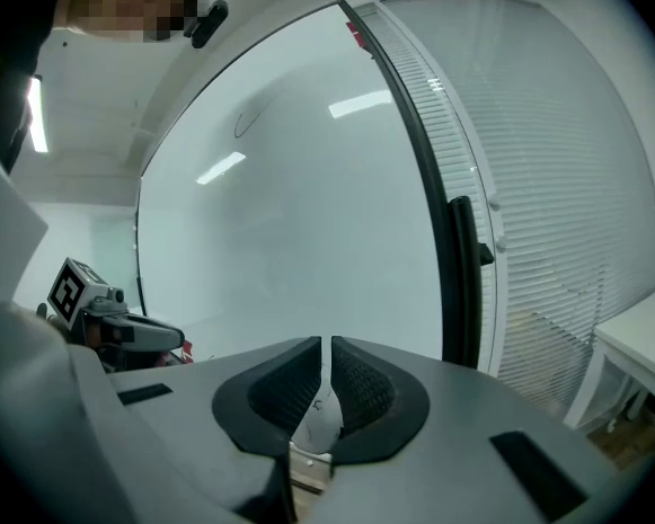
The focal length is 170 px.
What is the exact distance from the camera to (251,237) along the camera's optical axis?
24.7cm

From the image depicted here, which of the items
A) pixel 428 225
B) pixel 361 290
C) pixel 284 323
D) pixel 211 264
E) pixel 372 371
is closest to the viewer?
pixel 372 371

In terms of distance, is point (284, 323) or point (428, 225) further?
point (284, 323)

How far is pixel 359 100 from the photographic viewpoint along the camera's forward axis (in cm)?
16.5

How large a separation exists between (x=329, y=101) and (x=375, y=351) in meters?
0.29

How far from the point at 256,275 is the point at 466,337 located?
0.28 m

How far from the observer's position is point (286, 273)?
0.23 metres

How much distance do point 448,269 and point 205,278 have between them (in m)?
0.41

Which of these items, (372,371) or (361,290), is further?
(361,290)

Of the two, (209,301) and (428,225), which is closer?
(428,225)

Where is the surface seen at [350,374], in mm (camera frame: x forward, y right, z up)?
(85, 12, -63)

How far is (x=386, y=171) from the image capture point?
16.5 cm

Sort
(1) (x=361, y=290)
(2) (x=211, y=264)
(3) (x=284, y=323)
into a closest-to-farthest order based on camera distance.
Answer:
(1) (x=361, y=290) < (3) (x=284, y=323) < (2) (x=211, y=264)

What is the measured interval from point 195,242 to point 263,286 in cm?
22.3

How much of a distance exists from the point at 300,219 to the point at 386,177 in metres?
0.11

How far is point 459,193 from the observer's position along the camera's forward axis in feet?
1.16

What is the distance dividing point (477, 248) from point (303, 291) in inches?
7.87

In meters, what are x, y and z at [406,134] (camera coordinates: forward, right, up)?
(0.150, 0.088, 0.142)

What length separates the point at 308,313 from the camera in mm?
219

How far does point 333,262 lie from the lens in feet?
0.65

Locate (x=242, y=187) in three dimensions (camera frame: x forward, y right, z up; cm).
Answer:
(25.0, -14.0, 12.1)

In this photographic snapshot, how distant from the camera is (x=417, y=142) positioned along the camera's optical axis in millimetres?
145

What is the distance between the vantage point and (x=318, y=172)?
0.20 meters
